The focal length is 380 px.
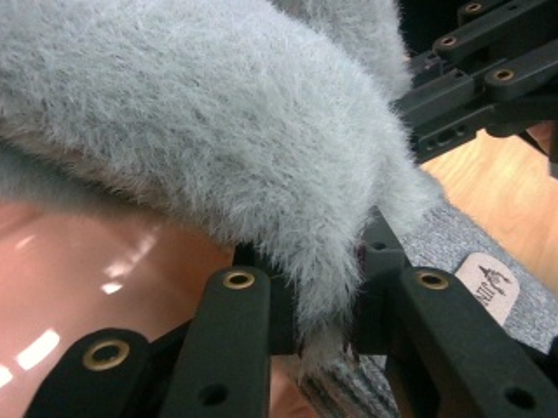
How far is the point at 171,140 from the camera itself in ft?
0.261

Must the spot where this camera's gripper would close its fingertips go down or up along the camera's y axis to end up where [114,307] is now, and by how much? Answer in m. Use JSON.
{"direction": "down", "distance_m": 0.057}

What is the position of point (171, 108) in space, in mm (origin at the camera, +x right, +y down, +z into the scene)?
(-22, -21, 78)

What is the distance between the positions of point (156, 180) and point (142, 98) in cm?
1.8

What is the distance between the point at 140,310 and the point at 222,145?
0.204m

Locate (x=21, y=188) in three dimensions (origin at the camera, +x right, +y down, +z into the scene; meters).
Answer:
(-0.067, -0.005, 0.098)

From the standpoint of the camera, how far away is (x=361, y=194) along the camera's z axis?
0.089 metres

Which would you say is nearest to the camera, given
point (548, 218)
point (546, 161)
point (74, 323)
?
point (74, 323)

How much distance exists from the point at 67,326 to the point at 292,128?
0.719 ft

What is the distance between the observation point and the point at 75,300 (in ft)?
0.791

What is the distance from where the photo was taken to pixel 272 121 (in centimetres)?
8.1

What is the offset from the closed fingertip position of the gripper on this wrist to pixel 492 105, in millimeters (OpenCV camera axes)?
(58, -40, 5)

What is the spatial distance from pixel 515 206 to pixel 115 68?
1.534ft

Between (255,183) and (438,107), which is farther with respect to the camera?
(438,107)

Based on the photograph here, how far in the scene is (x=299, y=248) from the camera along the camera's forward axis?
0.081 meters

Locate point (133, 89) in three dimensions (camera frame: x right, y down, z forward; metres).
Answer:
(-0.030, -0.024, 0.076)

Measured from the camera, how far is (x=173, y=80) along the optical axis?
0.077 metres

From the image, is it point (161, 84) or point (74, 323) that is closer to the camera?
point (161, 84)

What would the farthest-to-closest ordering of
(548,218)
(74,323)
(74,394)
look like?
(548,218) > (74,323) > (74,394)

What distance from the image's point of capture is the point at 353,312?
0.084m

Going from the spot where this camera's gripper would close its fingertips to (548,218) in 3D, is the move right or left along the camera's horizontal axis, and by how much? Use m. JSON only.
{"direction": "right", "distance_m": 0.303}

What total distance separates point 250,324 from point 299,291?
2.4 centimetres

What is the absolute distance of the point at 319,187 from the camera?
82mm

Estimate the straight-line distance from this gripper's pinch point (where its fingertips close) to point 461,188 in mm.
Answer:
364

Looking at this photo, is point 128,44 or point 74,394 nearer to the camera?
point 74,394

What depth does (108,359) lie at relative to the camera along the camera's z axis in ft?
0.187
